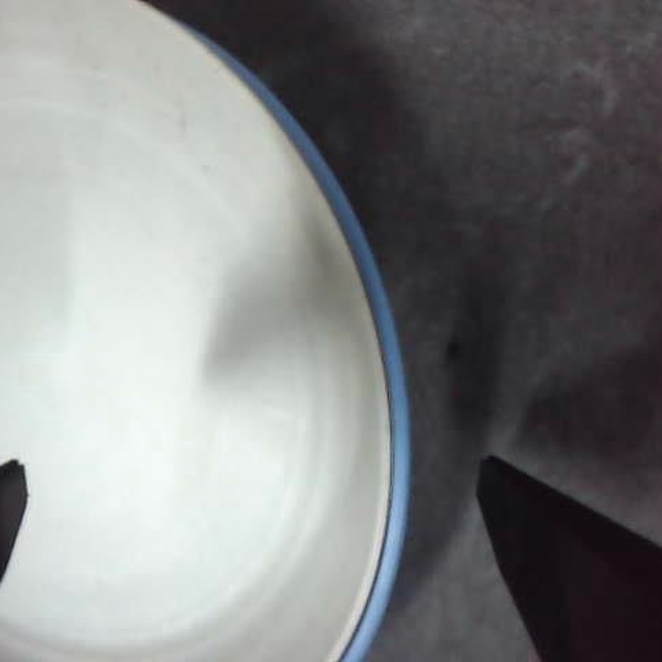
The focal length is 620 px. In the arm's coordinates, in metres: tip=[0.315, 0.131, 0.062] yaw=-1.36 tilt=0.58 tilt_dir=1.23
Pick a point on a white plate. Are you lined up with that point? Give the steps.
White plate: at (79, 268)
Going straight down, the gripper lands at: (304, 451)
Offset right in the image: about -0.068 m
Offset up in the image: about 0.042 m
Image right, in the arm's axes = (cos(yaw), sin(yaw)) = (cos(-1.36), sin(-1.36)) = (0.209, -0.978)
Image up, in the arm's axes = (-sin(yaw), cos(yaw)) = (0.978, 0.209)
Move = offset right * image right + offset up * image up = -0.068 * (0.209, -0.978) + 0.042 * (0.978, 0.209) = (0.027, 0.075) m
New position = tip + move = (0.315, 0.131) + (0.027, 0.075) = (0.342, 0.206) m
Distance to move = sqrt(0.027^2 + 0.075^2) = 0.080 m
Lined up (within 0.02 m)? 0.080 >= 0.02, so no
